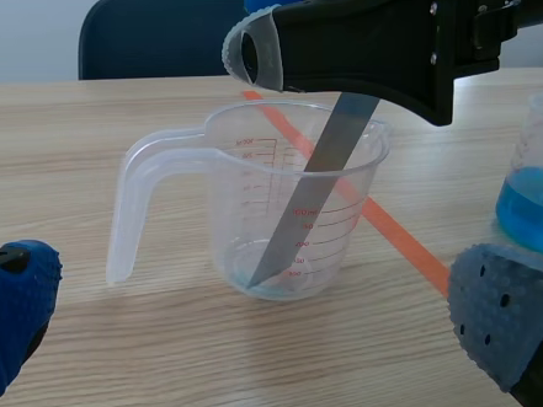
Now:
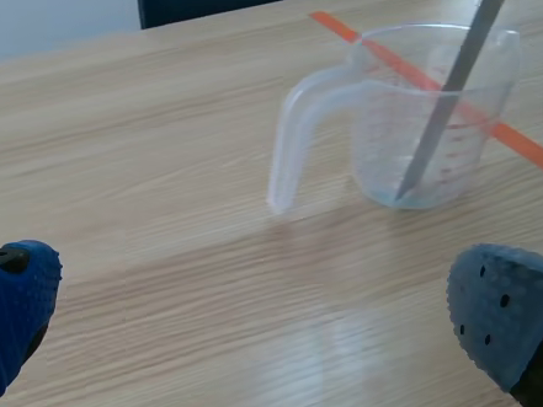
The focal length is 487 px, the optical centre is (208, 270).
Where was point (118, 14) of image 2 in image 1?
hidden
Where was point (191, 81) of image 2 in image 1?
[92, 134]
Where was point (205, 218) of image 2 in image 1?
hidden
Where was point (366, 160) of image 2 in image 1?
[216, 237]
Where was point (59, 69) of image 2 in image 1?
out of view
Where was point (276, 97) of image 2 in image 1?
hidden
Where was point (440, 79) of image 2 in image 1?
hidden
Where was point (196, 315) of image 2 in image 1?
out of view
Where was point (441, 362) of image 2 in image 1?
out of view
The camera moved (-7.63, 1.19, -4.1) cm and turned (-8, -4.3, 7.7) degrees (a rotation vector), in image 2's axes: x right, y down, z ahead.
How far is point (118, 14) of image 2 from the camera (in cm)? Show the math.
Match in image 1: hidden, so can't triangulate
Depth ≈ 107.0 cm
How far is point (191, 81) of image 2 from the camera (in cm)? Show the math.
Match in image 1: (92, 134)
Lens distortion: small
Without the rotation = (92, 134) rotated by (8, 4.3, -7.7) degrees = (103, 76)
Disparity in x = 103 - 191 = -88 px
Pixels from centre = 103 - 208 = -105 px
Depth = (focal length × move right - pixels from centre × move ahead) / disparity = (487 × (-7.63) - (-105) × (-4.1)) / (-88) = (-3715.81 - 430.5) / (-88) = -4146.31 / (-88) = 47.1 cm
